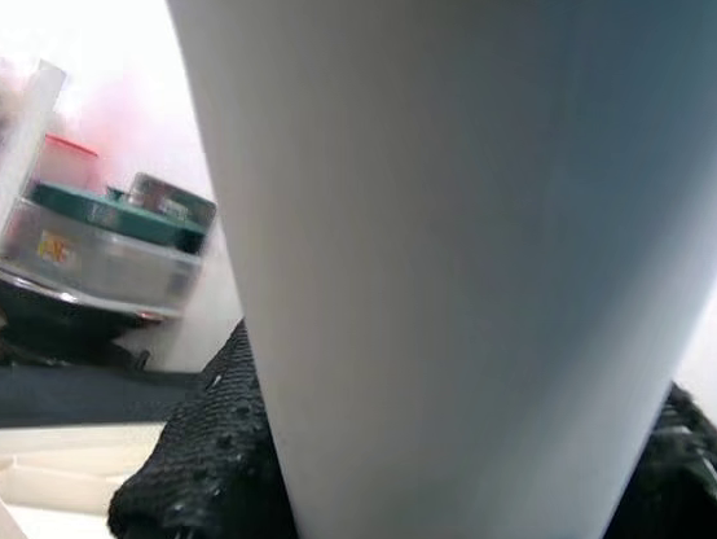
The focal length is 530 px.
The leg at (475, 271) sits 4.8 centimeters from the camera.
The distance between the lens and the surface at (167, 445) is 6.2 centimeters.
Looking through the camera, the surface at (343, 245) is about 4.9 centimeters away.
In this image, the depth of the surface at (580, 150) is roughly 4.2 centimeters.
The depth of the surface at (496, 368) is 5.3 centimeters.
